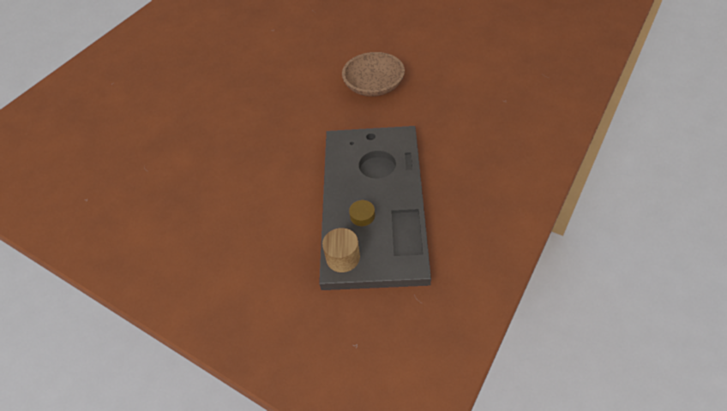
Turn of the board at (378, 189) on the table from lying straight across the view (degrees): 89°
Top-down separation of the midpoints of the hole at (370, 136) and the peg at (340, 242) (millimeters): 167 millimetres
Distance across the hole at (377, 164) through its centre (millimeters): 42 millimetres
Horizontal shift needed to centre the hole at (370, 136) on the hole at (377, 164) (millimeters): 44 millimetres
